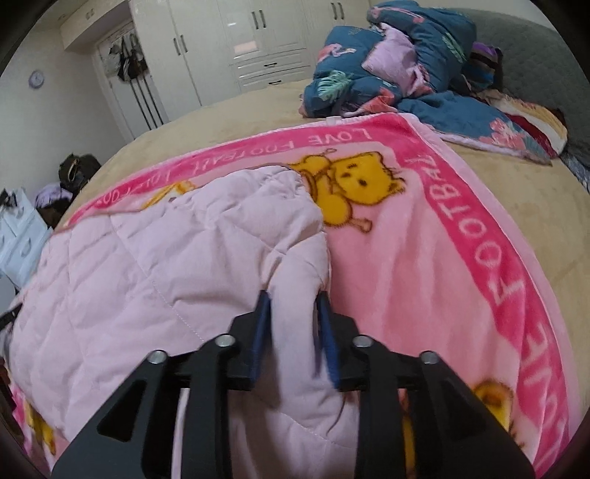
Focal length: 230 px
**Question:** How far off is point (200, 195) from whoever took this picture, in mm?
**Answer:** 198

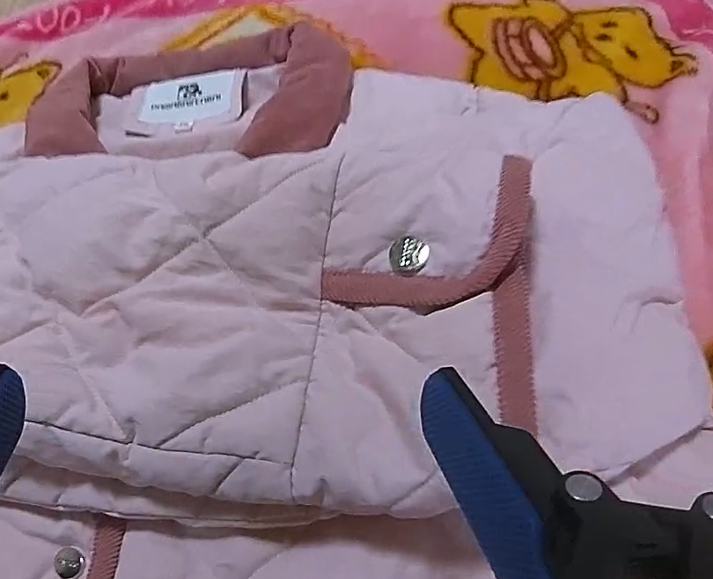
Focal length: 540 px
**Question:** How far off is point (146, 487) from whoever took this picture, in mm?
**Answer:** 177

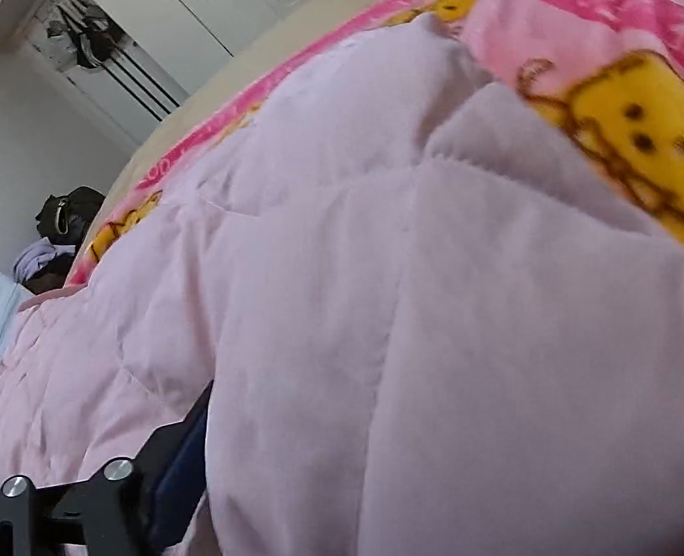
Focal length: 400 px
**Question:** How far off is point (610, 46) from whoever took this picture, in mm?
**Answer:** 201

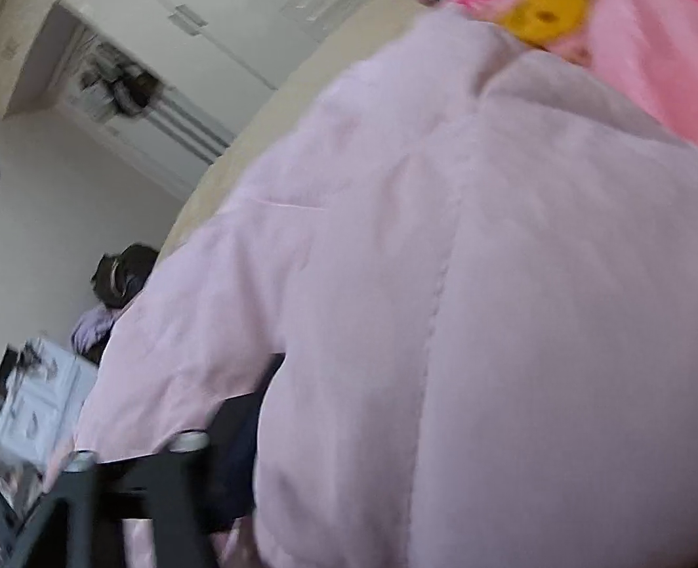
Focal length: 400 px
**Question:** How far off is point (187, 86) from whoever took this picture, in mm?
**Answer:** 2176

